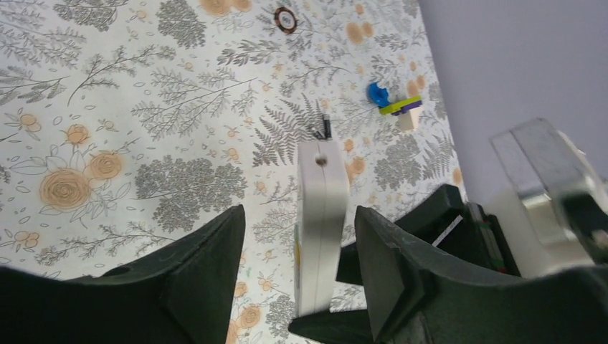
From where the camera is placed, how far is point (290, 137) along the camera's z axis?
45.8 cm

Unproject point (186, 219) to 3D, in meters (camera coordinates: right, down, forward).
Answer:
(-0.140, 0.052, 0.361)

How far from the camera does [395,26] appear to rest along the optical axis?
63.5 centimetres

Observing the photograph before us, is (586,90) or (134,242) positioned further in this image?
(586,90)

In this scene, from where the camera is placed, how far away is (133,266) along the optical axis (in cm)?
7.8

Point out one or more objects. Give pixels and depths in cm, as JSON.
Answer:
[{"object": "table", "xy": [143, 107], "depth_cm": 34.4}]

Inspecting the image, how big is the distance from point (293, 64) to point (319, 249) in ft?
1.26

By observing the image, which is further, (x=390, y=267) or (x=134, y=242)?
(x=134, y=242)

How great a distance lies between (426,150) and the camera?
66.2cm

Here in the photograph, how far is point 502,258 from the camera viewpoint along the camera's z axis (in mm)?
157

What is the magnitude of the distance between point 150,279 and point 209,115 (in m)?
0.35

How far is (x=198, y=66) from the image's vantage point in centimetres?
38.5

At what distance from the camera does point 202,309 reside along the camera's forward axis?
0.282 feet

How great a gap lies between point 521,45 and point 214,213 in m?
0.65

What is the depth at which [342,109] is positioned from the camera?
52.5 centimetres

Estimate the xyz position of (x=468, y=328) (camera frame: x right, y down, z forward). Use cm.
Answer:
(3.0, 2.8, 5.6)

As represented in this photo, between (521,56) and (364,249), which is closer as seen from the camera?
(364,249)

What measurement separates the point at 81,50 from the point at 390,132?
48.8cm
